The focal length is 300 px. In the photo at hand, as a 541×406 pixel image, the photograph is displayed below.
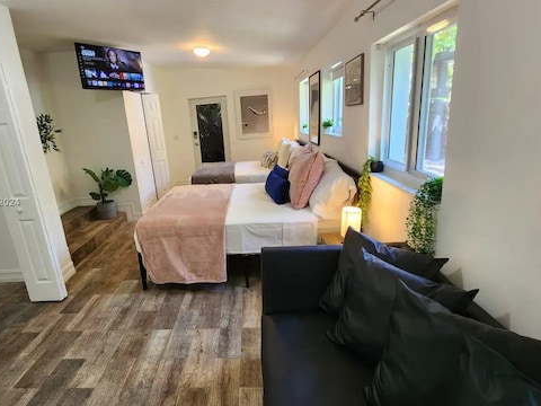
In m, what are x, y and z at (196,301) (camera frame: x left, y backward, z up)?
(0.62, -2.43, -0.82)

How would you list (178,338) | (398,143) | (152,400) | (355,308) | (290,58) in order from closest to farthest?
(355,308), (152,400), (178,338), (398,143), (290,58)

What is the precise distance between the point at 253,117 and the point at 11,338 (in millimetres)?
5441

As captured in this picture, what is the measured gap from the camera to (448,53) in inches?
68.4

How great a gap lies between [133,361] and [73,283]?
135 centimetres

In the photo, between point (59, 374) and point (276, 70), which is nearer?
point (59, 374)

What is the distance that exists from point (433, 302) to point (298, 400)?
572mm

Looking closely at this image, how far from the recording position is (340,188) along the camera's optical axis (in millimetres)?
2518

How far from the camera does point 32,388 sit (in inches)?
63.1

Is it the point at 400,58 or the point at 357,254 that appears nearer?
the point at 357,254

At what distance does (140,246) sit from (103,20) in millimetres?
2165

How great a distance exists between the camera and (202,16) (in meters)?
2.77

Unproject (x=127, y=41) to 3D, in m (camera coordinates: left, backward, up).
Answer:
(1.73, -3.44, 1.95)

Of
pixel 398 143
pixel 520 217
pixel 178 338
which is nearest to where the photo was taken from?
pixel 520 217

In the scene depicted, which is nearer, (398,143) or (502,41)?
(502,41)

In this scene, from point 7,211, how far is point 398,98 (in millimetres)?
3111

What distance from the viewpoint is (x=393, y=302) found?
44.6 inches

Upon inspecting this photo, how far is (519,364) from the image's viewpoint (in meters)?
0.84

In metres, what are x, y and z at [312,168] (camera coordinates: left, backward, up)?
(-0.36, -2.74, 0.31)

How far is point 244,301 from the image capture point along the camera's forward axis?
7.97 feet

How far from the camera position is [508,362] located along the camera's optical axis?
0.80 m

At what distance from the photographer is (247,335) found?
6.72 ft

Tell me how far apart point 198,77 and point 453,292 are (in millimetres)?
6036
